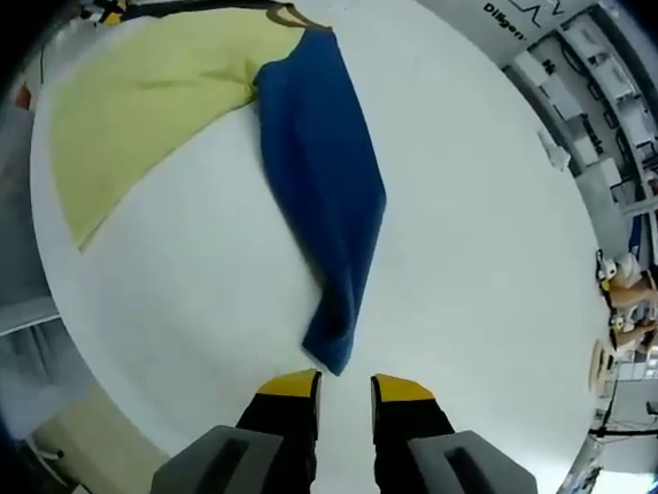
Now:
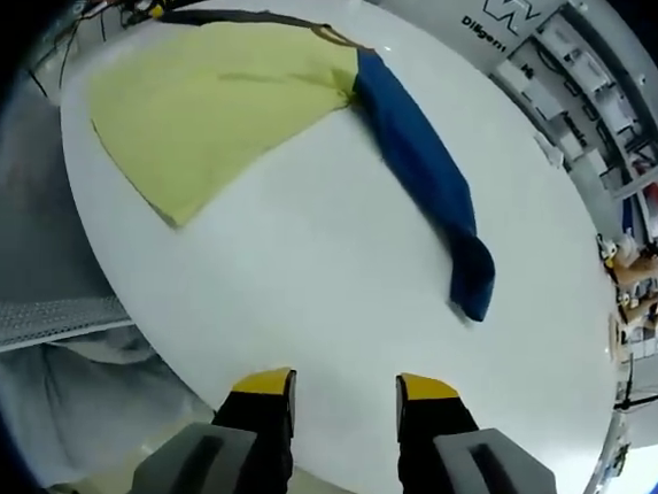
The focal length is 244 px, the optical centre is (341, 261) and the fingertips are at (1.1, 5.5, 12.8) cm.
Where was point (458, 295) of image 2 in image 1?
[312, 342]
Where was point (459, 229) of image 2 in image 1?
[332, 263]
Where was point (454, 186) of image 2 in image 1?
[355, 203]
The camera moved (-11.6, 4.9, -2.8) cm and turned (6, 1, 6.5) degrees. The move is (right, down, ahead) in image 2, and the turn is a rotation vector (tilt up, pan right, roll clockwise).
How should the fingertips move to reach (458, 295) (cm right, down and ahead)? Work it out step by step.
In image 1: (312, 342)
Lens distortion: too large to triangulate
Depth by eye ≈ 19.0 cm
Right of the camera ≈ 10.0 cm
Down from the camera ≈ 2.9 cm
Offset = (right, down, depth) - fingertips = (10.0, 2.9, 19.0) - (1.1, 5.5, 12.8) = (8.9, -2.6, 6.2) cm
Would the fingertips close on that exact spot? no
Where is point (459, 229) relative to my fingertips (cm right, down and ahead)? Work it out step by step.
In image 1: (332, 263)
Lens distortion: too large to triangulate
Depth by eye ≈ 19.8 cm
Right of the camera ≈ 10.6 cm
Down from the camera ≈ -2.9 cm
Offset = (right, down, depth) - fingertips = (10.6, -2.9, 19.8) - (1.1, 5.5, 12.8) = (9.5, -8.4, 7.0) cm
Would the fingertips close on that exact spot? no
